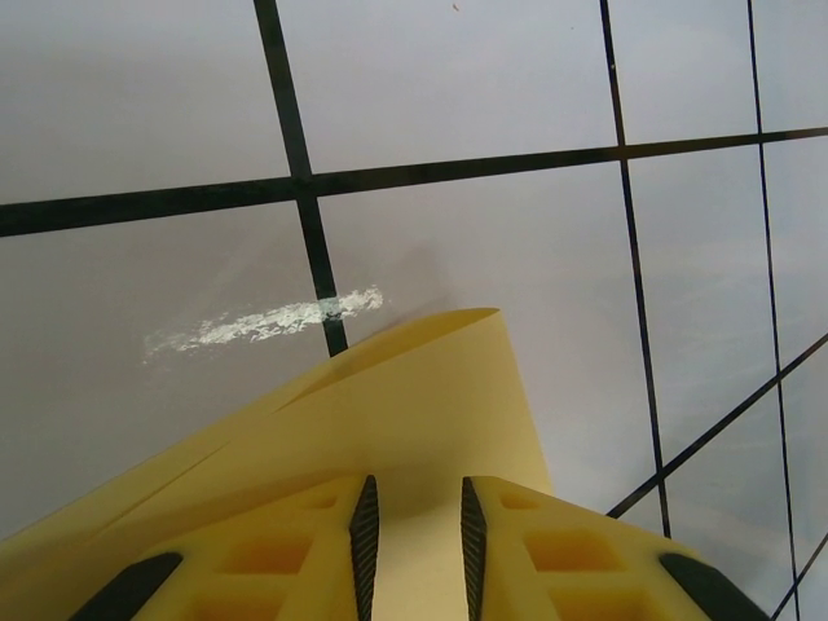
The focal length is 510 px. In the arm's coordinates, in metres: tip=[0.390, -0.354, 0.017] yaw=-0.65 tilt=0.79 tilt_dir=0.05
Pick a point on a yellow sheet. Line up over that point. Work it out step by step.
Yellow sheet: pixel (421, 408)
Spot straight below the gripper: (397, 489)
Gap right in the image ≈ 0.006 m
Gap up in the image ≈ 0.016 m
Image right, in the arm's axes = (cos(yaw), sin(yaw)) = (cos(-0.65), sin(-0.65)) = (0.796, -0.605)
Image up, in the arm's axes = (-sin(yaw), cos(yaw)) = (0.605, 0.796)
Move = gap right × image right + gap up × image up = 0.006 × (0.796, -0.605) + 0.016 × (0.605, 0.796) = (0.014, 0.009) m
New position = tip + move = (0.390, -0.354) + (0.014, 0.009) = (0.404, -0.345) m
Length of the move = √(0.014² + 0.009²) = 0.017 m
Lined up before moving (within 0.02 m)? 0.017 < 0.02, so yes
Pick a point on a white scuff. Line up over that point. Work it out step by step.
White scuff: pixel (289, 320)
Spot straight below the gripper: (397, 489)
Gap right in the image ≈ -0.023 m
Gap up in the image ≈ 0.033 m
Image right, in the arm's axes = (cos(yaw), sin(yaw)) = (cos(-0.65), sin(-0.65)) = (0.796, -0.605)
Image up, in the arm's axes = (-sin(yaw), cos(yaw)) = (0.605, 0.796)
Move = gap right × image right + gap up × image up = -0.023 × (0.796, -0.605) + 0.033 × (0.605, 0.796) = (0.002, 0.040) m
New position = tip + move = (0.390, -0.354) + (0.002, 0.040) = (0.392, -0.314) m
Length of the move = √(0.002² + 0.040²) = 0.040 m
Lined up before moving (within 0.02 m)? 0.040 ≥ 0.02, so no
